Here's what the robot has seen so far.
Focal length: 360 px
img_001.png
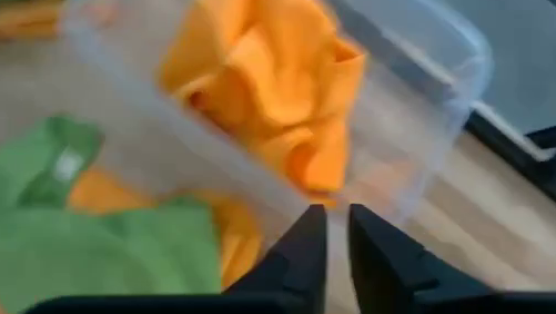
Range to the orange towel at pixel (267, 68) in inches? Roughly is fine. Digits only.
11
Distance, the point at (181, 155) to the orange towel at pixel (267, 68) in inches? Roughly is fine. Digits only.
5
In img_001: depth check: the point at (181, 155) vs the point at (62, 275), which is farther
point at (181, 155)
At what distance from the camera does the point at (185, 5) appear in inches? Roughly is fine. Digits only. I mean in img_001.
16
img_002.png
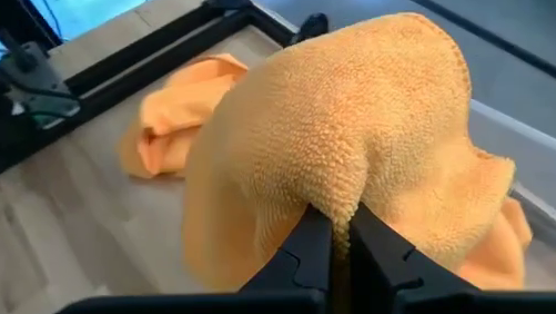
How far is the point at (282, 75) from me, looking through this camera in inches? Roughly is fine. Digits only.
5
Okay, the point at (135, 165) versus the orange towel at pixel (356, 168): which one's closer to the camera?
orange towel at pixel (356, 168)
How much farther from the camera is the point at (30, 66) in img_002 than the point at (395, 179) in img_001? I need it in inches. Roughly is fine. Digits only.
5
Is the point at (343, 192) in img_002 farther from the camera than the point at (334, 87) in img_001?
no
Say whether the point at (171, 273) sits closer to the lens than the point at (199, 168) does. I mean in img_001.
yes
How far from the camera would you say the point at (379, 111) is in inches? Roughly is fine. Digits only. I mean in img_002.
4
